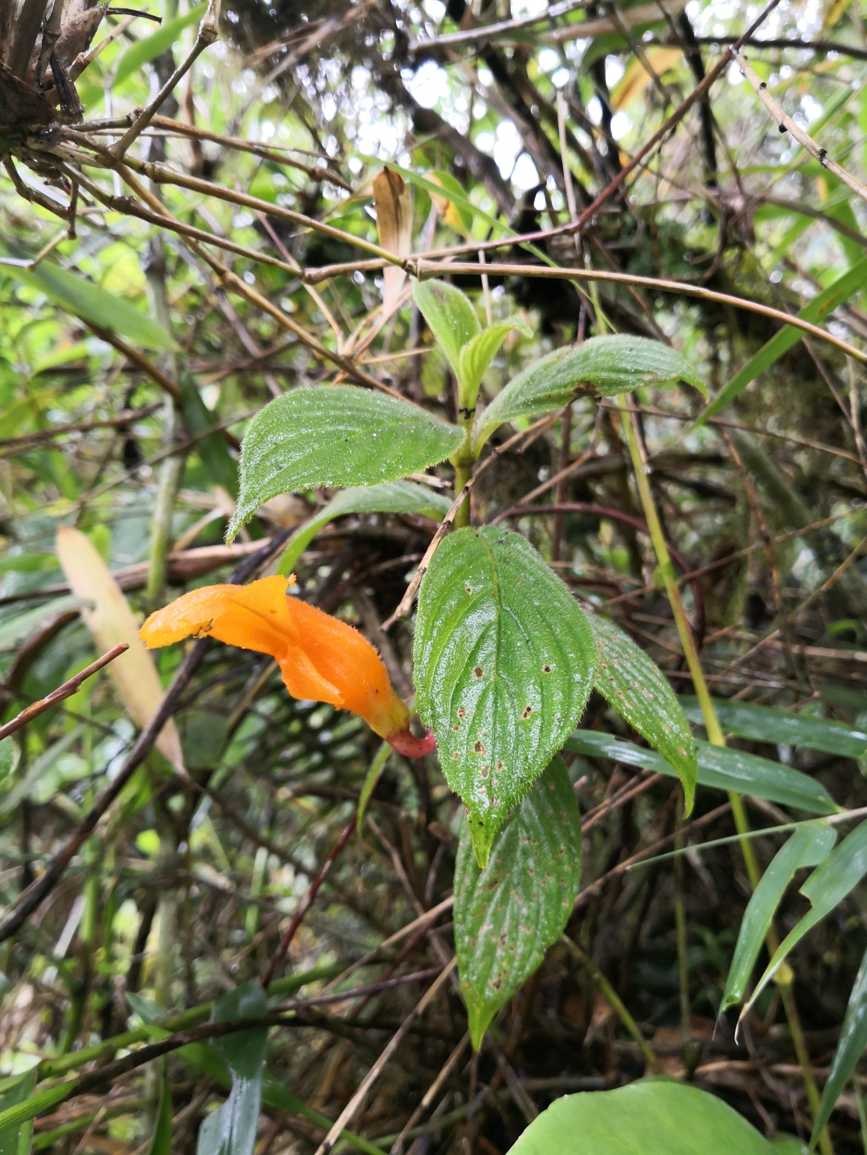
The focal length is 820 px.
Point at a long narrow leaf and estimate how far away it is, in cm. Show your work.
Pixel: (719, 772)
Endpoints: (569, 739), (832, 799)
Size in the image = √((832 − 569)² + (799 − 739)²) = 270 px
Physical size ≈ 7.9 cm
Distance = focal length × physical size / size in the image = 820 × 7.9 / 270 = 24.0 cm
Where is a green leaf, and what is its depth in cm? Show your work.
Pixel: (497, 670)
Endpoints: (486, 864), (497, 529)
Size in the image = √((497 − 486)² + (864 − 529)²) = 335 px
Physical size ≈ 7.1 cm
Distance = focal length × physical size / size in the image = 820 × 7.1 / 335 = 17.4 cm
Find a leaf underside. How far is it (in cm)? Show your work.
Pixel: (517, 896)
Endpoints: (473, 1044), (563, 765)
Size in the image = √((563 − 473)² + (1044 − 765)²) = 293 px
Physical size ≈ 7.3 cm
Distance = focal length × physical size / size in the image = 820 × 7.3 / 293 = 20.4 cm
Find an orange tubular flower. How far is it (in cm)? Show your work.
Pixel: (295, 652)
Endpoints: (184, 594), (434, 739)
Size in the image = √((434 − 184)² + (739 − 594)²) = 289 px
Physical size ≈ 7.4 cm
Distance = focal length × physical size / size in the image = 820 × 7.4 / 289 = 21.0 cm
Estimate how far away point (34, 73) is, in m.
0.215
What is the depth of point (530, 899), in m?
0.202
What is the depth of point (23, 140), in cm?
22.0
